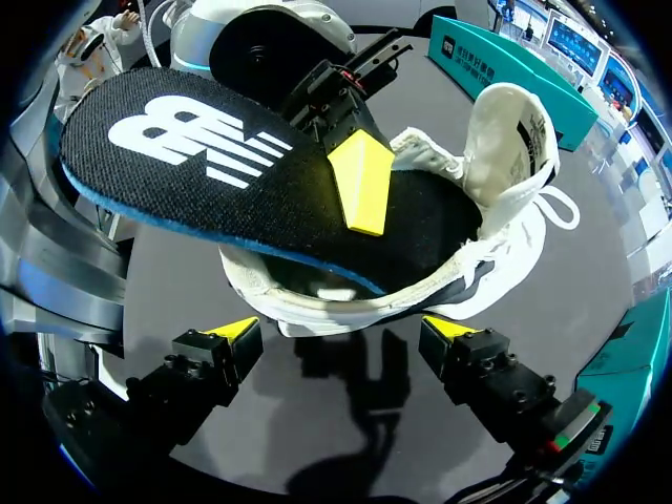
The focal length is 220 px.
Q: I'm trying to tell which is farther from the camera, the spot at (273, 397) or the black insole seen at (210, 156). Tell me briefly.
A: The farther one is the spot at (273, 397).
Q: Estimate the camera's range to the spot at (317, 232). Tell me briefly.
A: 7.4 cm, roughly.
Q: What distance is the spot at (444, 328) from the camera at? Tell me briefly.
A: About 8.8 cm.
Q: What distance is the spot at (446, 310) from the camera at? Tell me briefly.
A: I'd estimate 17.1 cm.
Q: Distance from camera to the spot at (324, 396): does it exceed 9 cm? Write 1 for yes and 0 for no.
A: 1
